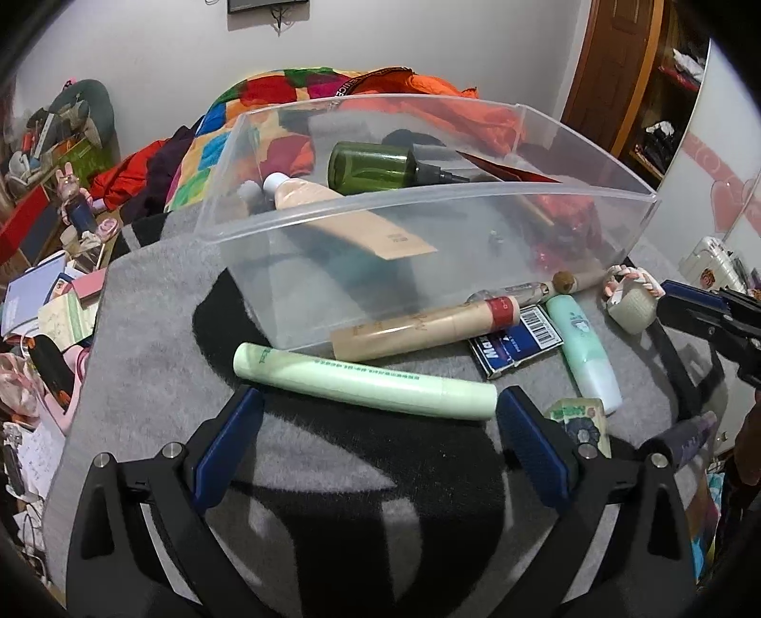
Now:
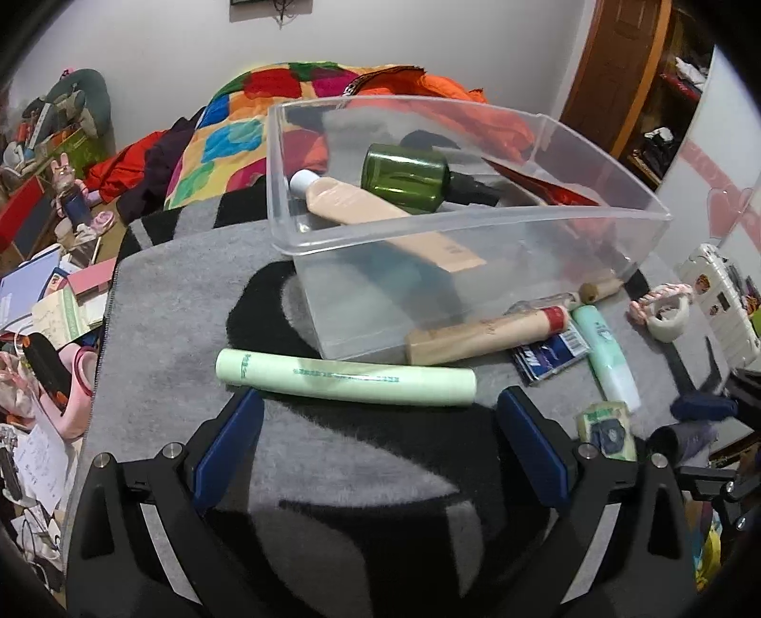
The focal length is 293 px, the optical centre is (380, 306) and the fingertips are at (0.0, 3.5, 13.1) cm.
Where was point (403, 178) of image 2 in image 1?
[370, 174]
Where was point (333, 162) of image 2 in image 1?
[318, 166]
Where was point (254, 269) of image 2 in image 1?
[223, 266]
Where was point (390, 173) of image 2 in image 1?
[357, 170]
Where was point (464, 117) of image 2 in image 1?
[453, 115]
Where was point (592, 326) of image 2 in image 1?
[566, 317]
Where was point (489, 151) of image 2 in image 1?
[477, 148]
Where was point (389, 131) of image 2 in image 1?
[370, 132]
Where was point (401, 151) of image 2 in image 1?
[372, 147]
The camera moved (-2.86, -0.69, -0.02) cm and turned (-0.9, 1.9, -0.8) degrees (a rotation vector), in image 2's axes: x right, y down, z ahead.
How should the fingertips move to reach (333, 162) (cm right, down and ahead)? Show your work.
Match in image 1: (318, 166)
Lens distortion: too large to triangulate
Estimated depth ≈ 20.3 cm
Right of the camera ≈ -3.6 cm
Down from the camera ≈ -11.1 cm
From the fingertips = (right, down, depth) - fingertips = (-3.6, -11.1, 20.3) - (0.0, 3.5, 13.1) = (-3.6, -14.6, 7.2) cm
Between the fingers? no
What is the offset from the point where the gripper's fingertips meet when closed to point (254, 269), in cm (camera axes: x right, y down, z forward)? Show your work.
Match in image 1: (223, 266)
Lens distortion: too large to triangulate
Estimated depth ≈ 15.4 cm
Right of the camera ≈ -7.1 cm
Down from the camera ≈ -2.1 cm
From the fingertips = (right, down, depth) - fingertips = (-7.1, -2.1, 15.4) - (0.0, 3.5, 13.1) = (-7.1, -5.6, 2.3) cm
Between the fingers? no
